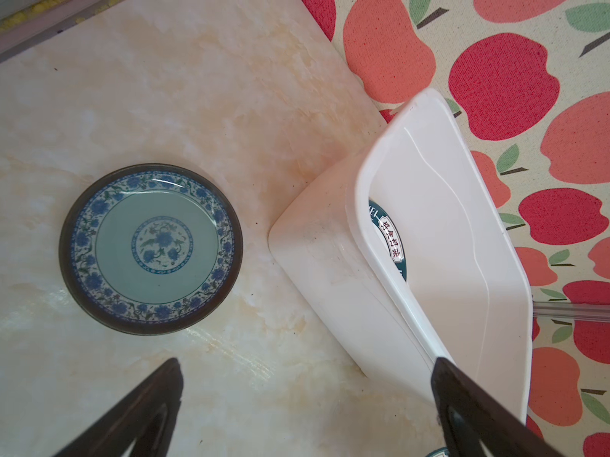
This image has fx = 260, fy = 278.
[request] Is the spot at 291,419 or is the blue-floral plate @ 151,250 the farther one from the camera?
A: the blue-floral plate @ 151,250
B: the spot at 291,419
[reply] B
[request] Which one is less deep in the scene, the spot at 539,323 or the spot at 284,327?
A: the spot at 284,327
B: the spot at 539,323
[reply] A
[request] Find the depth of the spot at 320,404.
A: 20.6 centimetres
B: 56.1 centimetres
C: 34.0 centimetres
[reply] C
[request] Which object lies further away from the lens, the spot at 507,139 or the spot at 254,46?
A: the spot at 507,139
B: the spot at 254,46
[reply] A
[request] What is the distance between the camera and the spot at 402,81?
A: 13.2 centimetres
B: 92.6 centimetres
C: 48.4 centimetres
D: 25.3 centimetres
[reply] C
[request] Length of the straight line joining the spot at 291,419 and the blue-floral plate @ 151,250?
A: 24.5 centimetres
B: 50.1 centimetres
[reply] A
